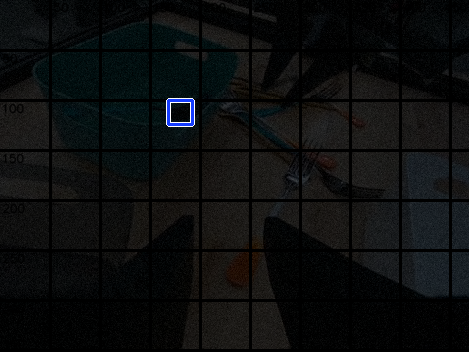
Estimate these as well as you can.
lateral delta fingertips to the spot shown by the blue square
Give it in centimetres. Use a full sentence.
The lateral offset of the spot shown by the blue square from the gripper fingertips is 4.2cm to the left.
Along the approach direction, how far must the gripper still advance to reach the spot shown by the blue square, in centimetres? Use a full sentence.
Depth-wise, along the approach, the spot shown by the blue square lies in front of the fingers by 30.1cm.
